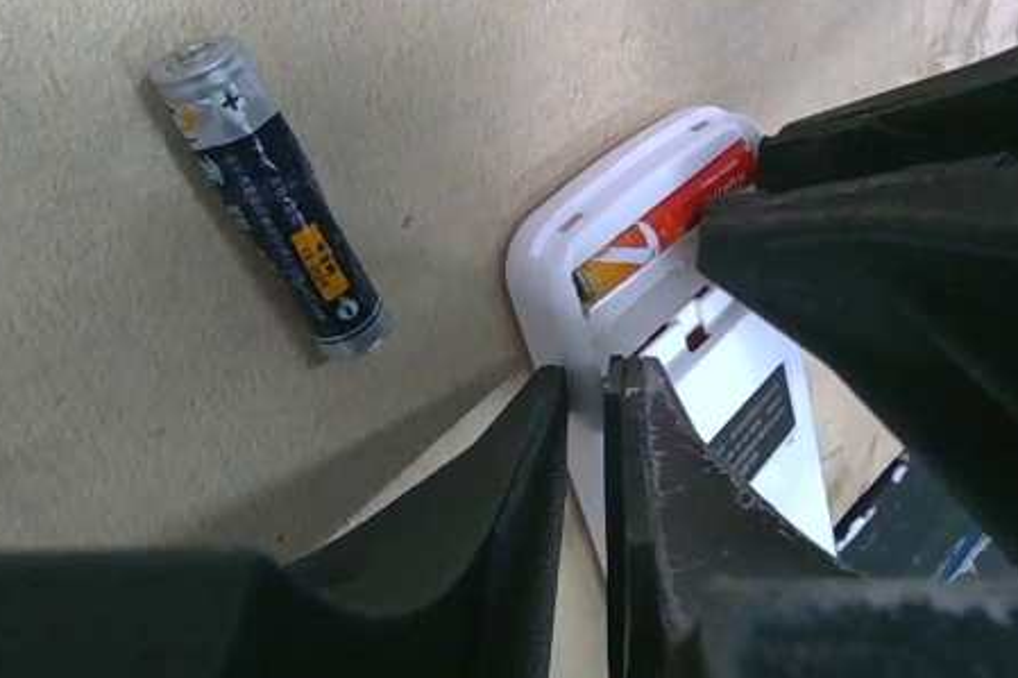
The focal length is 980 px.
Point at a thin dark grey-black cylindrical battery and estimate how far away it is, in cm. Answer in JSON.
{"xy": [232, 125], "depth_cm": 10.4}
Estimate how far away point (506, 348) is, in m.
0.154
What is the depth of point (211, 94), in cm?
10.2
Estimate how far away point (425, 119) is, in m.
0.134
